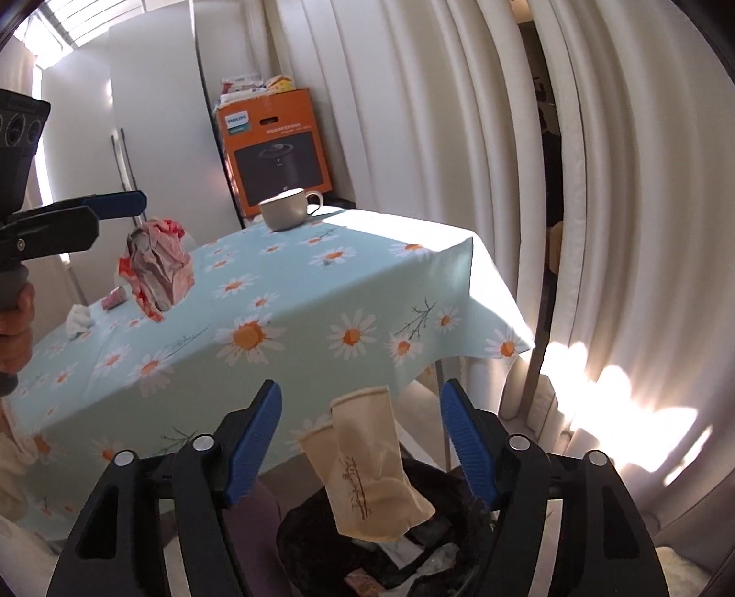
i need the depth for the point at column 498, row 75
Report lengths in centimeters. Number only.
45.7
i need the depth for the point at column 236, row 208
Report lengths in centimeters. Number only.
139.6
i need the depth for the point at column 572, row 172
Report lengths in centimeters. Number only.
43.0
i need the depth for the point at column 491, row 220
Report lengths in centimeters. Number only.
65.7
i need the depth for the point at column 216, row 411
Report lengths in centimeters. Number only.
24.4
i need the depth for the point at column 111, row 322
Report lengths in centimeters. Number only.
36.3
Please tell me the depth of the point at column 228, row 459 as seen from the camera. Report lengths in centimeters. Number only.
6.4
